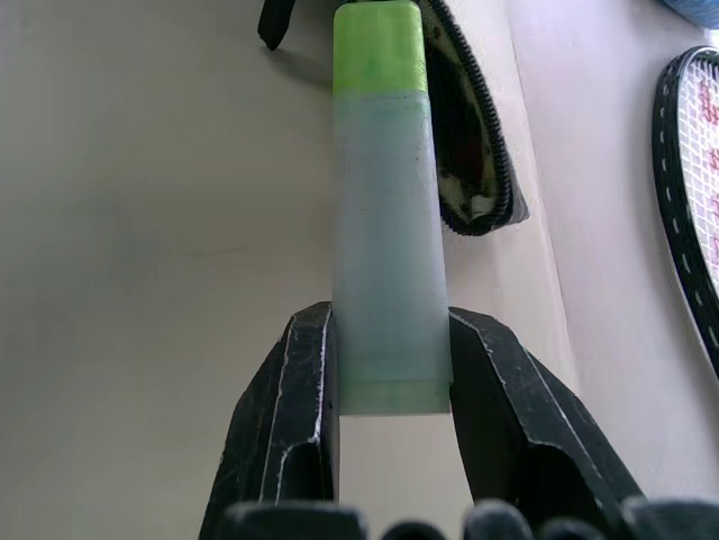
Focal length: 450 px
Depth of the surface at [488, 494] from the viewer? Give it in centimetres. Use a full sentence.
The estimated depth of the surface at [488, 494] from the camera is 6.7 centimetres.
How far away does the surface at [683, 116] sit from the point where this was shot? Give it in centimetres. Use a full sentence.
From the lens, the surface at [683, 116] is about 36.8 centimetres away.
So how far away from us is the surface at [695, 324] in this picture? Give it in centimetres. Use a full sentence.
From the lens, the surface at [695, 324] is about 33.0 centimetres away.
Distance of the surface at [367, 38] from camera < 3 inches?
no
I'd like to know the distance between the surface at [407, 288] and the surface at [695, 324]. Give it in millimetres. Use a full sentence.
The segment joining the surface at [407, 288] and the surface at [695, 324] has a length of 347 millimetres.
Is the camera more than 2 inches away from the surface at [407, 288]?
yes
